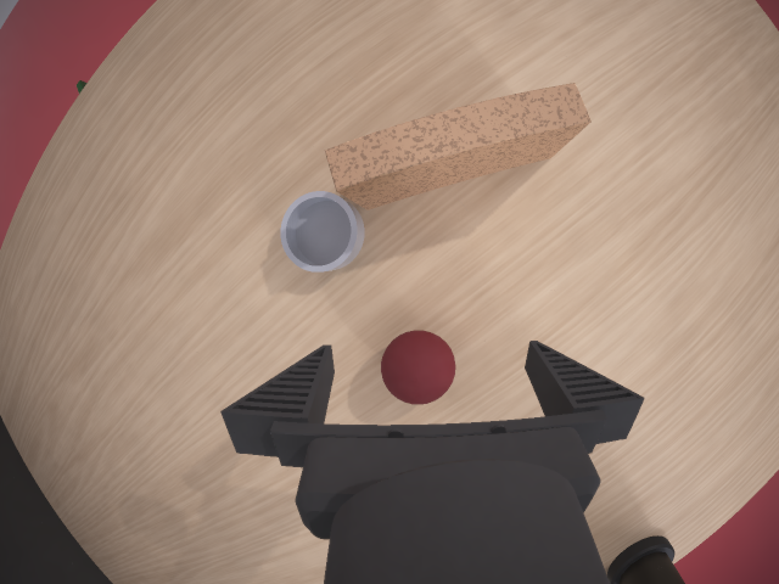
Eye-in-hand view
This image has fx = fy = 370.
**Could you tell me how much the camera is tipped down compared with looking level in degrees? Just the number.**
80

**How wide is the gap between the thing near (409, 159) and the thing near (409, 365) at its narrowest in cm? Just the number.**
10.2

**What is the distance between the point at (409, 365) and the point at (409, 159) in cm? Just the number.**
13.6

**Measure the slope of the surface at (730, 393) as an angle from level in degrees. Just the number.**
0

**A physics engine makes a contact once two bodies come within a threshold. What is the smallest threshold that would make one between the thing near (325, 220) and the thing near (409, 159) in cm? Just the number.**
0.7

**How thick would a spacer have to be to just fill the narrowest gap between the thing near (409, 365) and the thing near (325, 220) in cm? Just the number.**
7.1

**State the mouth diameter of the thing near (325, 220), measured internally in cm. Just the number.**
5.4

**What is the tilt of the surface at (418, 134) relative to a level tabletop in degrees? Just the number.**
0

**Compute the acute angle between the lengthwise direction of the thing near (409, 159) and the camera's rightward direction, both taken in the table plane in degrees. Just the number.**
17

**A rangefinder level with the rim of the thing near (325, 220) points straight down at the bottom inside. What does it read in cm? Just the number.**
2.1

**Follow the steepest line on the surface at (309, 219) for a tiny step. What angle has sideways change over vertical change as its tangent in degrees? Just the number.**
90

